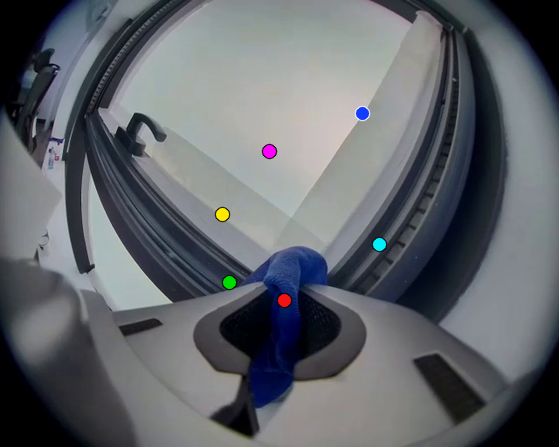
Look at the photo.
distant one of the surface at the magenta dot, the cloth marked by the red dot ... The surface at the magenta dot
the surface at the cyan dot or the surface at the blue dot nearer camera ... The surface at the cyan dot
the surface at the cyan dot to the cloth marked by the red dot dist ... 0.09 m
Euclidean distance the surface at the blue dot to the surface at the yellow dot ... 0.22 m
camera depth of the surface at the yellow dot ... 0.16 m
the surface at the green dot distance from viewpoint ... 0.11 m
